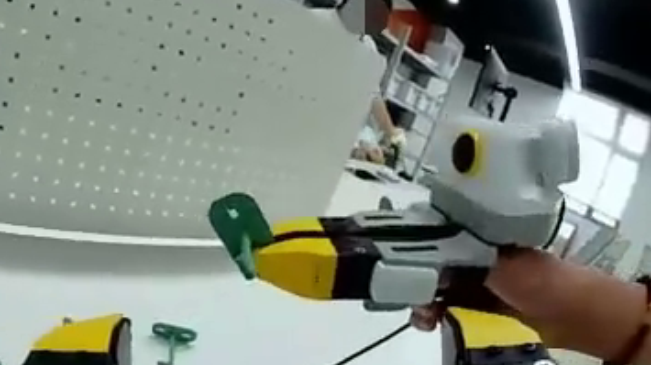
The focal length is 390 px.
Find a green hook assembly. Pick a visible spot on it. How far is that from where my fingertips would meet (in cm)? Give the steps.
Where the fingertips would meet: at (272, 287), depth ≈ 12.4 cm
Green hook assembly: at (239, 230), depth ≈ 18.5 cm
Forward = object depth − fingertip depth = 18.5 − 12.4 = 6.1 cm
Right of the fingertips ≈ -1.7 cm
Down from the fingertips ≈ -0.5 cm
Total distance = √(forward² + right² + down²) = √(6.1² + (-1.7)² + (-0.5)²) = 6.4 cm
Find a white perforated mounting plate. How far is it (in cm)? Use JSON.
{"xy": [87, 74], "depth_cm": 37.3}
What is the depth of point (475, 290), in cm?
19.3
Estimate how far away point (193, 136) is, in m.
0.48
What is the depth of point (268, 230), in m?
0.19
